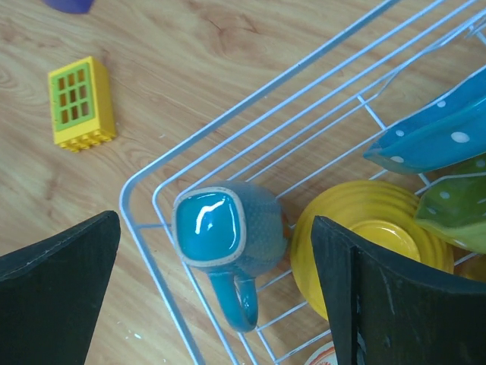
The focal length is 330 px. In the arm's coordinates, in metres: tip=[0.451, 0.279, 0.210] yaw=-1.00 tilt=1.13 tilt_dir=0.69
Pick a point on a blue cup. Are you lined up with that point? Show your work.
Blue cup: pixel (231, 233)
Spot straight below the gripper: (240, 229)
Gap right in the image ~ -0.006 m
Gap up in the image ~ -0.002 m
Image right, in the arm's axes = (cos(yaw), sin(yaw)) = (cos(-1.00), sin(-1.00)) = (0.540, -0.841)
Image up, in the arm's axes = (-sin(yaw), cos(yaw)) = (0.841, 0.540)
Move = gap right * image right + gap up * image up = -0.006 * (0.540, -0.841) + (-0.002) * (0.841, 0.540) = (-0.005, 0.004) m
Goal = tip + move = (0.451, 0.279) + (-0.005, 0.004) = (0.446, 0.283) m
Length of the move = sqrt((-0.005)**2 + 0.004**2) = 0.006 m
Lined up (within 0.02 m)? 0.006 < 0.02, so yes
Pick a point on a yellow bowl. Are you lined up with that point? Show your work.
Yellow bowl: pixel (370, 205)
Spot straight below the gripper: (240, 229)
Gap right in the image ~ 0.085 m
Gap up in the image ~ 0.021 m
Image right, in the arm's axes = (cos(yaw), sin(yaw)) = (cos(-1.00), sin(-1.00)) = (0.540, -0.841)
Image up, in the arm's axes = (-sin(yaw), cos(yaw)) = (0.841, 0.540)
Move = gap right * image right + gap up * image up = 0.085 * (0.540, -0.841) + 0.021 * (0.841, 0.540) = (0.064, -0.060) m
Goal = tip + move = (0.451, 0.279) + (0.064, -0.060) = (0.515, 0.219) m
Length of the move = sqrt(0.064**2 + (-0.060)**2) = 0.088 m
Lined up (within 0.02 m)? 0.088 >= 0.02, so no
